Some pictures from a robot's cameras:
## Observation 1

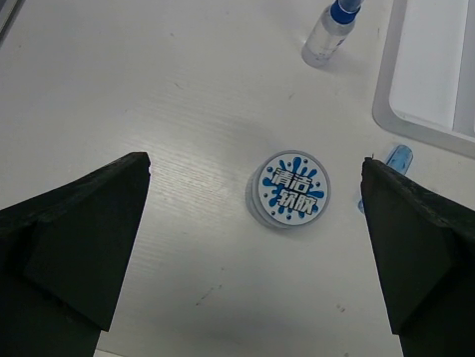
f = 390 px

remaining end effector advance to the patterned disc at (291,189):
7.9 cm
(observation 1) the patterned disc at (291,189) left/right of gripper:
Right
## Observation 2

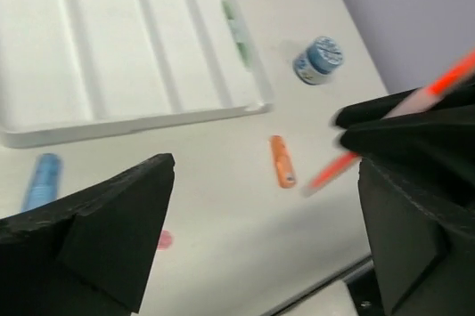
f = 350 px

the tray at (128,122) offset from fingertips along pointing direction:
18.3 cm
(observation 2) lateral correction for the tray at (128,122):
17.4 cm left
